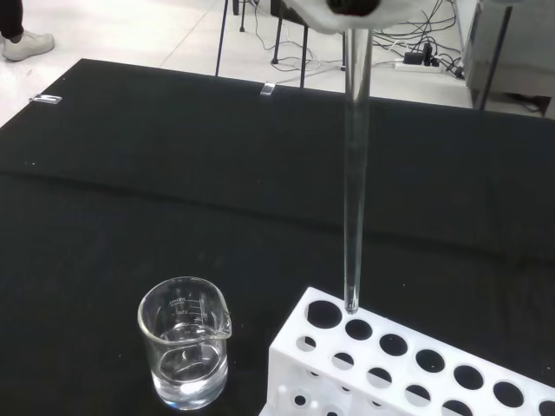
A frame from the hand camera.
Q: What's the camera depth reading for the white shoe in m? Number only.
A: 2.559
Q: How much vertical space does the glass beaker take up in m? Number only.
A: 0.099
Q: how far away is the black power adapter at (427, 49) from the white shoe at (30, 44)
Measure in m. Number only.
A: 1.974
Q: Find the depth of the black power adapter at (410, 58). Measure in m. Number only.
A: 2.754
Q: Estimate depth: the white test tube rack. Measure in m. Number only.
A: 0.401
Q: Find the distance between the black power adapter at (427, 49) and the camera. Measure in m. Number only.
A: 2.777
